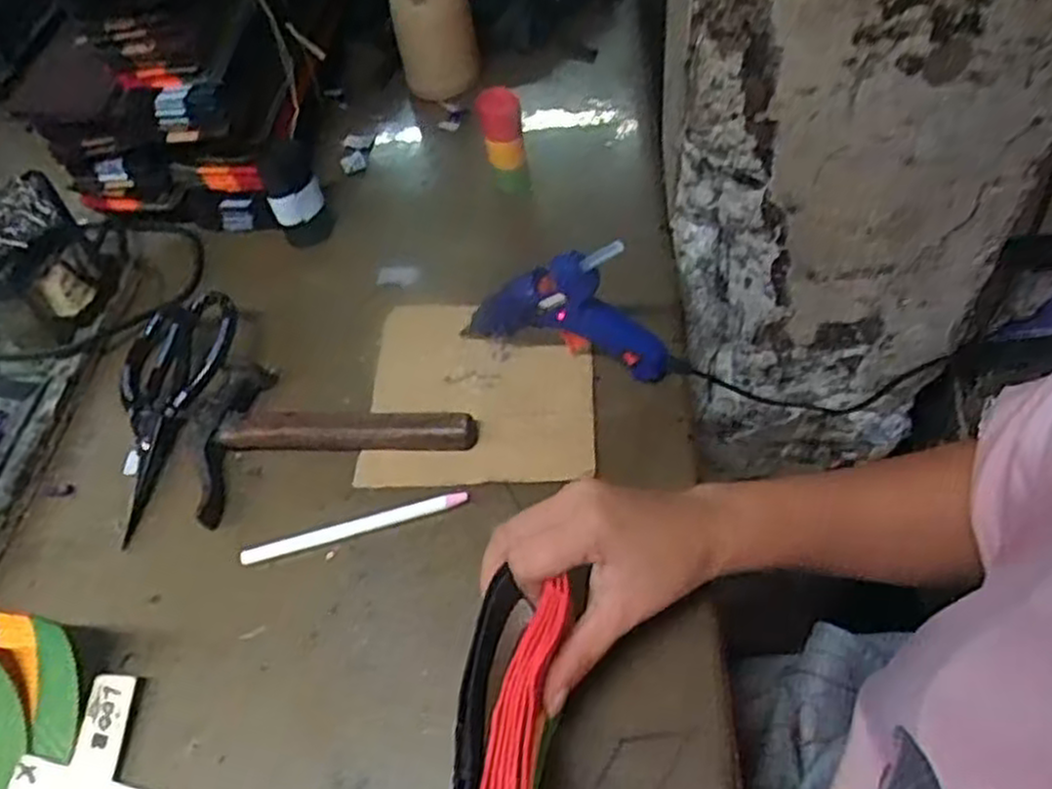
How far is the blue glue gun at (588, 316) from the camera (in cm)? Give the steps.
Edge pixels: (473, 313), (689, 369)
Actual size across the view ≈ 14.5 cm
Size in pixels = √((689 − 473)² + (369 − 313)²) = 223 px
Focal length ≈ 780 px
Distance = focal length × actual size / size in pixels = 780 × 14.5 / 223 = 50.7 cm
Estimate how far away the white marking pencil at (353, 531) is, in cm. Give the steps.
Edge pixels: (239, 560), (469, 496)
Actual size across the view ≈ 14.7 cm
Size in pixels = √((469 − 239)² + (560 − 496)²) = 239 px
Distance = focal length × actual size / size in pixels = 780 × 14.7 / 239 = 48.0 cm
